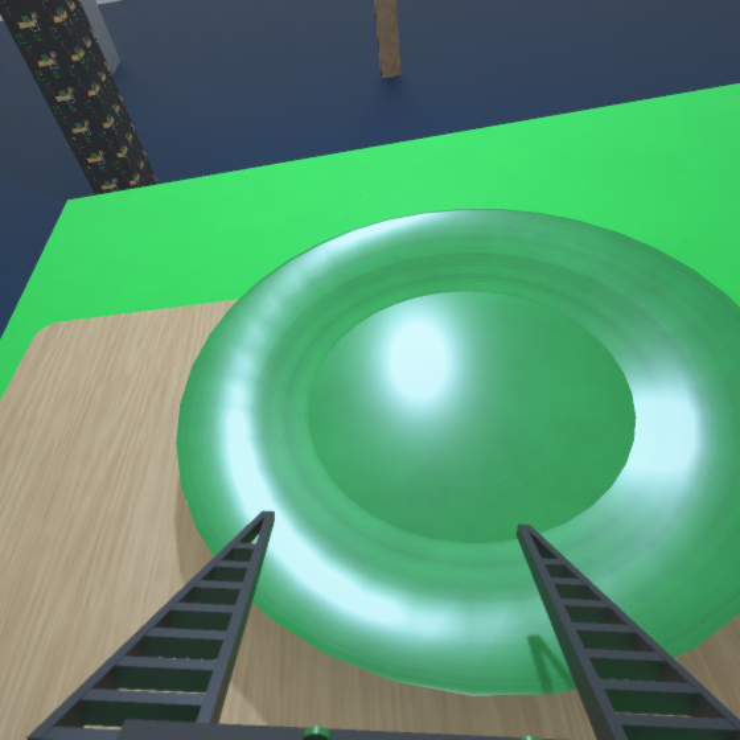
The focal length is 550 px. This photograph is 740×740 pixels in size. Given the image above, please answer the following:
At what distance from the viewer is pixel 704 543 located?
7.06 inches

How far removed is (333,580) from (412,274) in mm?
176

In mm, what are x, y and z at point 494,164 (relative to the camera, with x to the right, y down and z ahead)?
(91, -149, 398)

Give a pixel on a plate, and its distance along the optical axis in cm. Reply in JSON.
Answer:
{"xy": [472, 436], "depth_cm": 23.3}

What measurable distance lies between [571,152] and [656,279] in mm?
174

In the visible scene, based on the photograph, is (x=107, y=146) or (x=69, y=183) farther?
(x=69, y=183)

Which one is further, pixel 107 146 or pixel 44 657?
pixel 107 146

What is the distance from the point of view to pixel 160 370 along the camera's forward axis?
0.288m

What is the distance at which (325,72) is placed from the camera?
238.8 cm

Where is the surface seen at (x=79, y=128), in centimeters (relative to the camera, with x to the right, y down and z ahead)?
(-80.4, -66.8, 151.8)

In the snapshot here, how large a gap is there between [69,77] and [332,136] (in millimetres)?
832

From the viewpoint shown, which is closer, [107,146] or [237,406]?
[237,406]

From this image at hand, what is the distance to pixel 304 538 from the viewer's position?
20.1 centimetres

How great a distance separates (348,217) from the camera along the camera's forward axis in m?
0.372

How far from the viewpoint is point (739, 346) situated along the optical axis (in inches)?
9.04

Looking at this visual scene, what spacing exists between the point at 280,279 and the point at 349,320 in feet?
0.145

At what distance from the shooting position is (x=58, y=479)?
24.7 centimetres

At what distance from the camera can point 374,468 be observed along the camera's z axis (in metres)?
0.228
